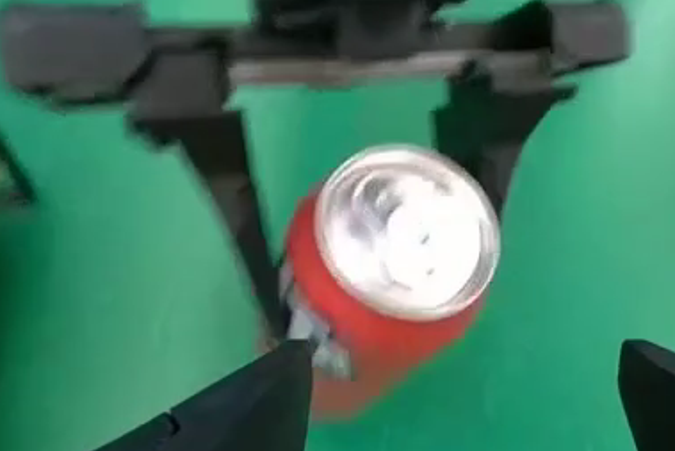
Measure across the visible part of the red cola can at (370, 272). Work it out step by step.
True span ≈ 7.1 cm
Edges: (289, 332), (481, 191)
Span in the image = √((481 - 289)² + (332 - 191)²) = 238 px
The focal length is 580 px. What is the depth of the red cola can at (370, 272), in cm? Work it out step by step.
Depth = focal length × true span / span in the image = 580 × 7.1 / 238 = 17.3 cm
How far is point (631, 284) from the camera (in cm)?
37.9
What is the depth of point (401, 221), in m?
0.160
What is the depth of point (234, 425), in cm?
7.2
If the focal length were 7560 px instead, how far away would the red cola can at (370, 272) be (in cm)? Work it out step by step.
Depth = focal length × true span / span in the image = 7560 × 7.1 / 238 = 225.5 cm
